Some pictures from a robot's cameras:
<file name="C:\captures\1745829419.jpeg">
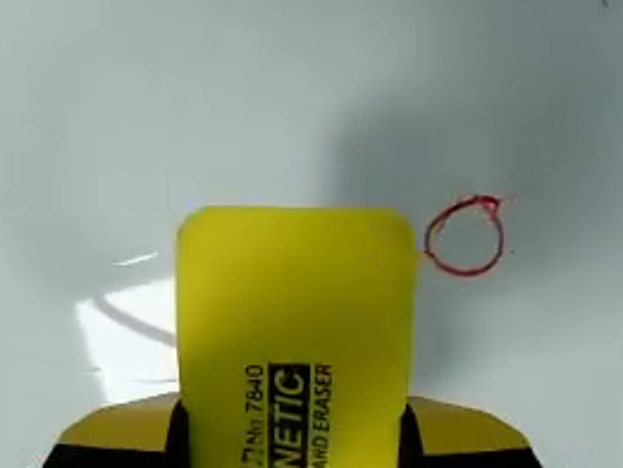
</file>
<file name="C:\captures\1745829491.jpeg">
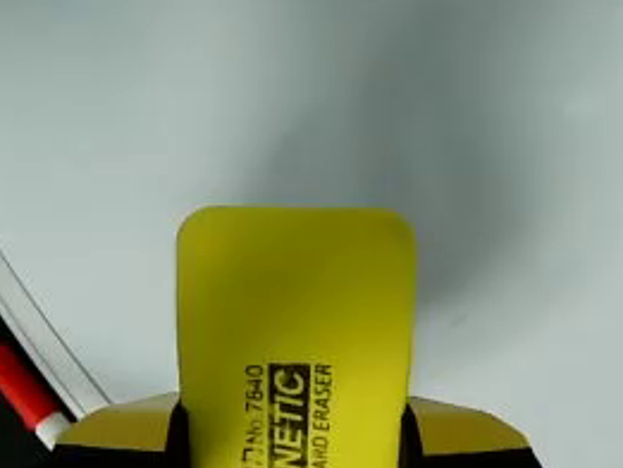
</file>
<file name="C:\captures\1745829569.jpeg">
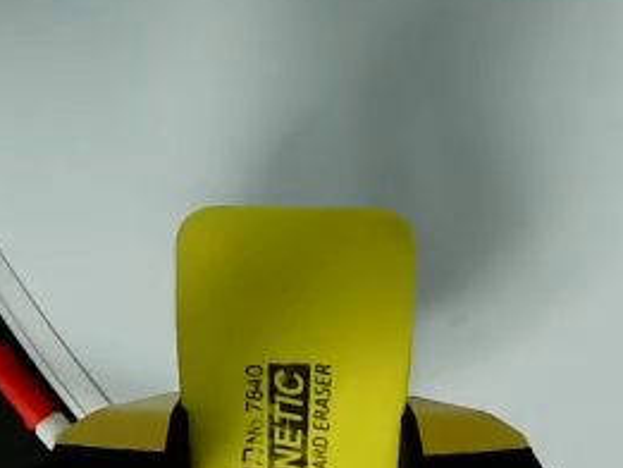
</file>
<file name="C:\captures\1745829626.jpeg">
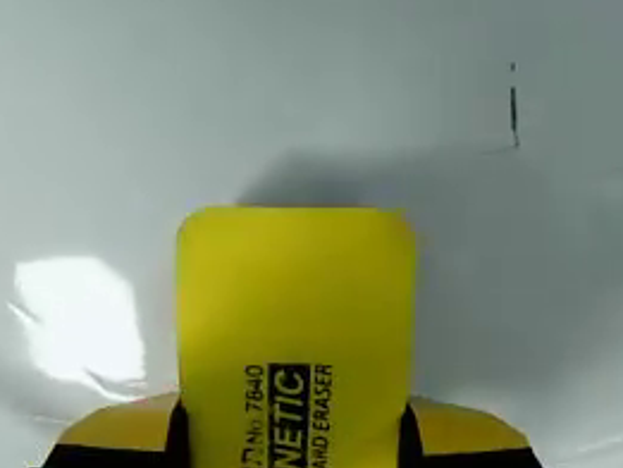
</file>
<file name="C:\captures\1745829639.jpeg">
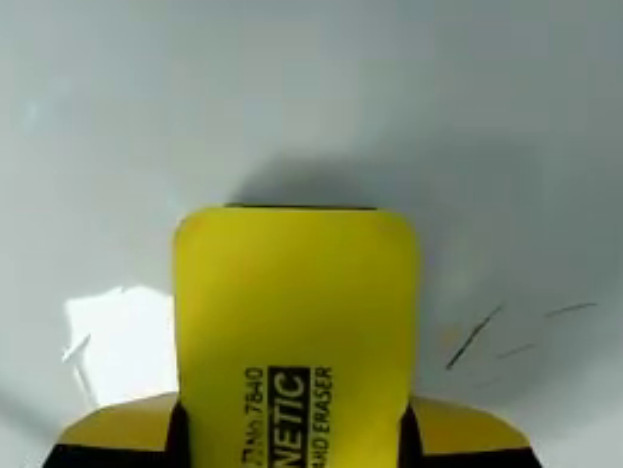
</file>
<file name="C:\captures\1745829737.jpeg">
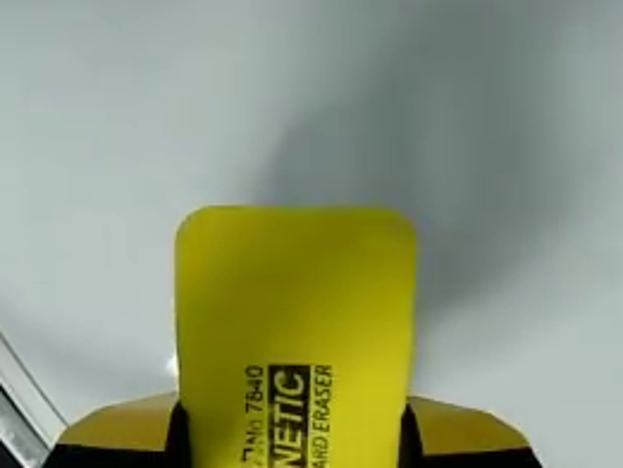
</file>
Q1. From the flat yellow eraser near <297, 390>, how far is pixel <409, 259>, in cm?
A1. Roughly 3.2 centimeters.

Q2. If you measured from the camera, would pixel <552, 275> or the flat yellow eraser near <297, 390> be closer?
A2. The flat yellow eraser near <297, 390>.

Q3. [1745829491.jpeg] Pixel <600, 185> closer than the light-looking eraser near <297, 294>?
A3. Nope.

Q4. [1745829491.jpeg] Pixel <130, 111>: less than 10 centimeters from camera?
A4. Nope.

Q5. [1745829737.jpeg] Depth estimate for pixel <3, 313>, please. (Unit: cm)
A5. Roughly 17.5 centimeters.

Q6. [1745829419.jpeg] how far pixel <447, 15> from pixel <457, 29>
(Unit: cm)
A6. Roughly 0.7 centimeters.

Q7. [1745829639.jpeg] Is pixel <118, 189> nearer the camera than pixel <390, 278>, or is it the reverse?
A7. Pixel <390, 278>.

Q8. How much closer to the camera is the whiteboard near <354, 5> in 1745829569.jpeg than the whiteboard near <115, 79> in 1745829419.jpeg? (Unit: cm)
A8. 2.6 centimeters.

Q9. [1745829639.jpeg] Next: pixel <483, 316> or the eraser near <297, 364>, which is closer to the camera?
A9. The eraser near <297, 364>.

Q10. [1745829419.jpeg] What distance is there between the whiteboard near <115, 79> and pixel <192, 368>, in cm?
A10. Roughly 14.7 centimeters.

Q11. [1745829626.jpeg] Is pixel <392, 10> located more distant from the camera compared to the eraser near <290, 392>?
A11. Yep.

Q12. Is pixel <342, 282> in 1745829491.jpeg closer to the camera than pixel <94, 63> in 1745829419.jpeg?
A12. Yep.

